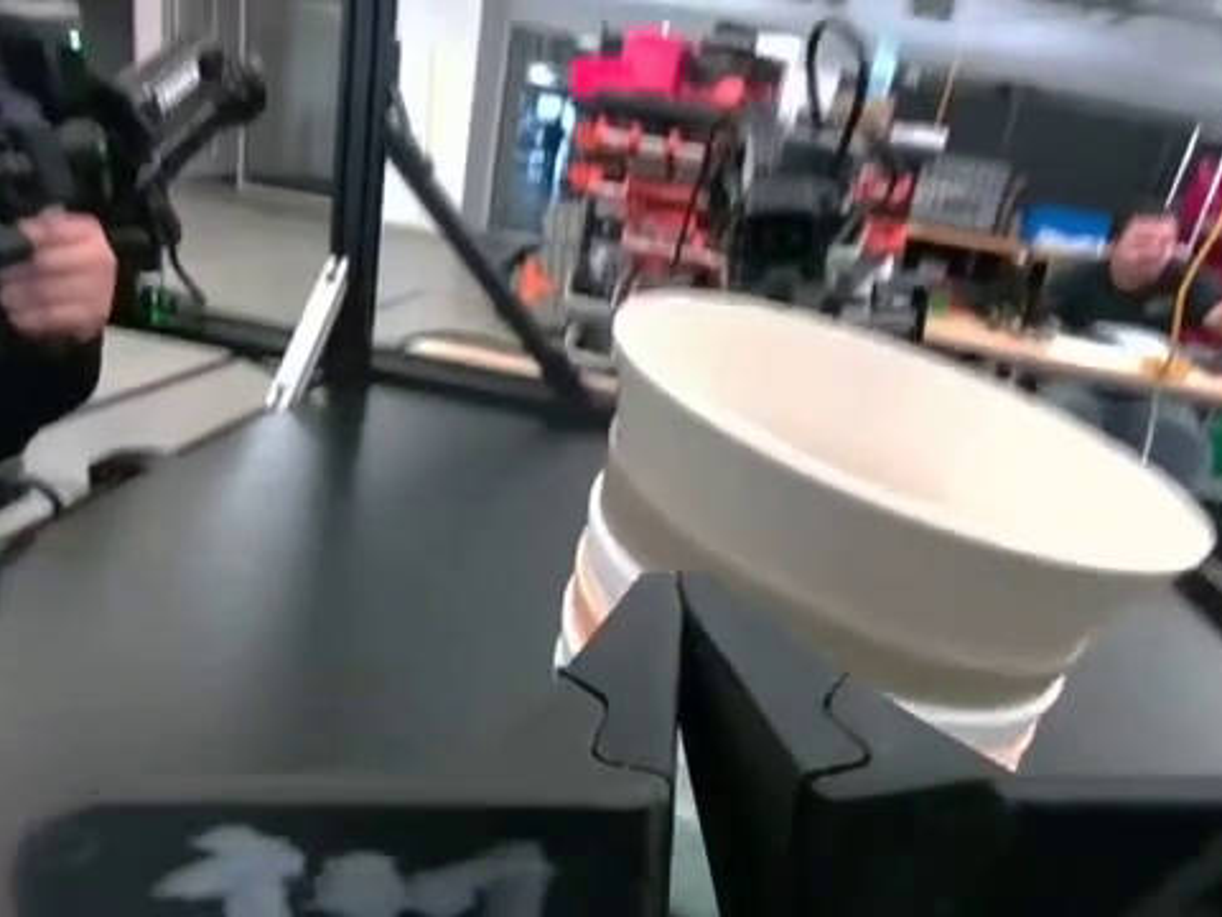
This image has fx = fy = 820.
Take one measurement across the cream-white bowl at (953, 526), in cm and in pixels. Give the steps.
Actual span ≈ 12.5 cm
Edges: (621, 396), (1137, 602)
Apparent span = sqrt((1137 - 621)^2 + (602 - 396)^2) = 556 px
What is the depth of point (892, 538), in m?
0.167
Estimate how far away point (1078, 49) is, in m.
3.324
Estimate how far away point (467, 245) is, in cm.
69.9
